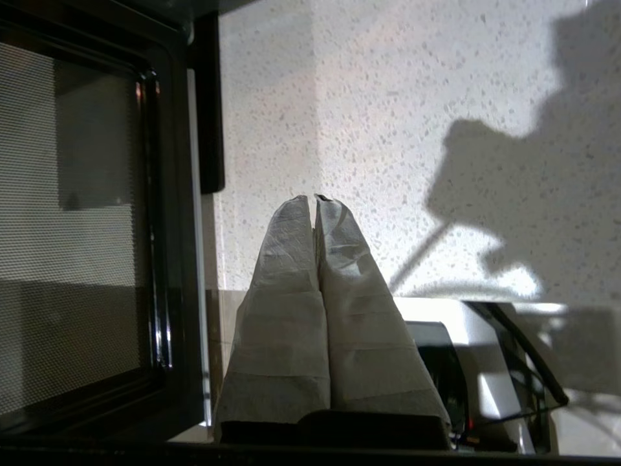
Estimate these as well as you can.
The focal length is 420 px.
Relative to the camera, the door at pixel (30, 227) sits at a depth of 27.4 centimeters.
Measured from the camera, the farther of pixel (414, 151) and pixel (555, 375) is pixel (555, 375).
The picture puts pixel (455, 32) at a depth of 28.0 centimeters.
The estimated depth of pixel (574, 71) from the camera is 24.9 centimeters.
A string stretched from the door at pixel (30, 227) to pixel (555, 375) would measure 117.0 centimeters.
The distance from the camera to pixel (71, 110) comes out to 30.0 centimeters.
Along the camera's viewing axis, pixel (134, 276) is 34.4 centimeters out.
